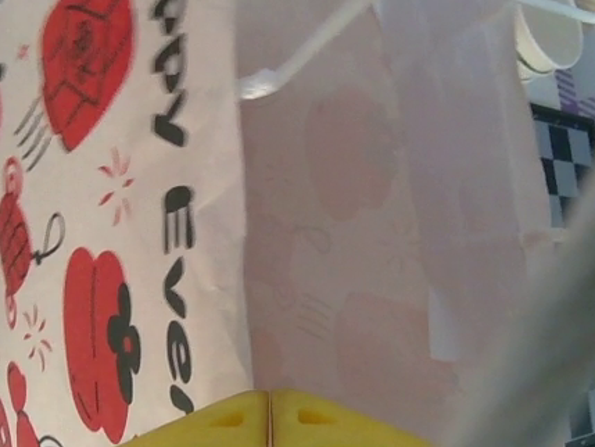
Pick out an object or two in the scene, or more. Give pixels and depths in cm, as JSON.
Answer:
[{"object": "pale cup", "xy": [549, 17], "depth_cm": 43.7}]

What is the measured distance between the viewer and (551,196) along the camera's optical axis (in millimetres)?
583

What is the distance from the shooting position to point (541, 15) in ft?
1.41

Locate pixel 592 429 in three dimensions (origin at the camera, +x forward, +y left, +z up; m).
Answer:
(0.556, -0.291, -0.203)

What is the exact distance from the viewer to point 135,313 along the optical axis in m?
0.13

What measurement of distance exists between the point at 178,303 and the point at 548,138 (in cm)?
57.7

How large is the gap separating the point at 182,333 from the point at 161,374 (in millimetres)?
14

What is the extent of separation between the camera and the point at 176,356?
11.8cm

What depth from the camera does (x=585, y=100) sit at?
754 mm

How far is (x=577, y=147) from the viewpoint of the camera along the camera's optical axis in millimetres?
631

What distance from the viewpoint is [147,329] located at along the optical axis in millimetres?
126

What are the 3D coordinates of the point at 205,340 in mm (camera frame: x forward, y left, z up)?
(111, 19, -24)

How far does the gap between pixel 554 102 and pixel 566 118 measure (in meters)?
0.08

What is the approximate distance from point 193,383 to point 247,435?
0.146 feet

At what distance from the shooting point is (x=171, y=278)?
118 mm
